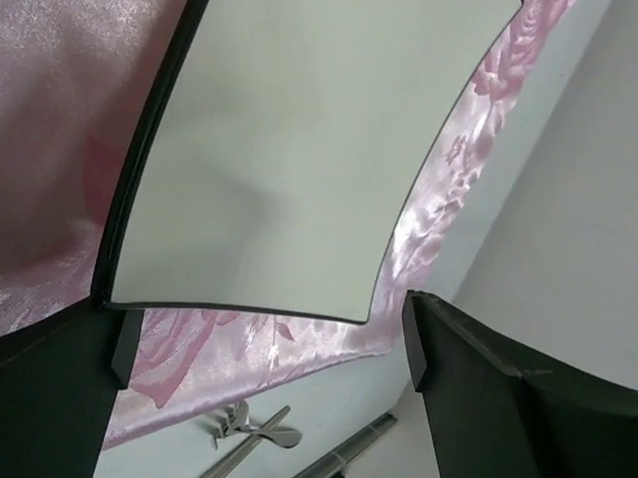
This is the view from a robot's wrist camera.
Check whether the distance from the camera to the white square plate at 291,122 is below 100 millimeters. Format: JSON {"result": false}
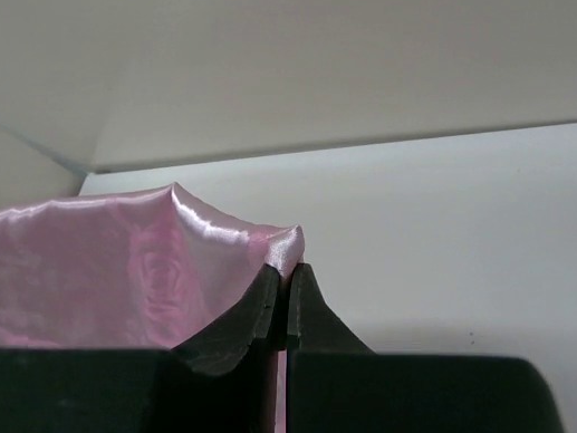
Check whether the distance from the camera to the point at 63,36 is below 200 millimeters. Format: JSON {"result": false}
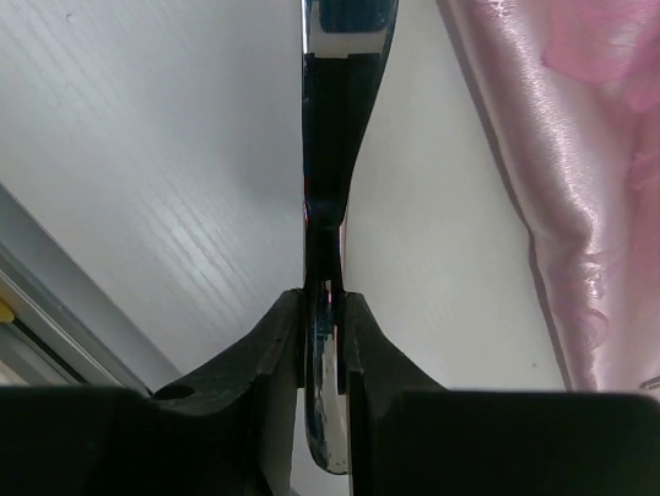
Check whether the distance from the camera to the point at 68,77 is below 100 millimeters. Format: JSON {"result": false}
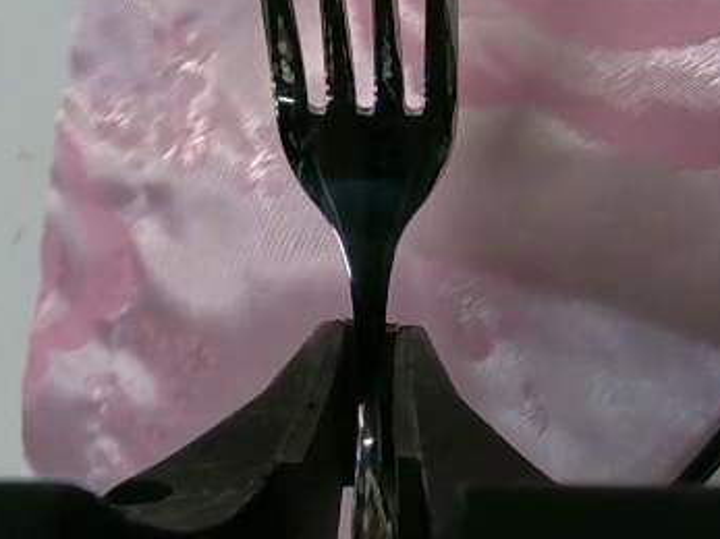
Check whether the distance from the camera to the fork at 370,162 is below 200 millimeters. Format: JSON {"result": true}
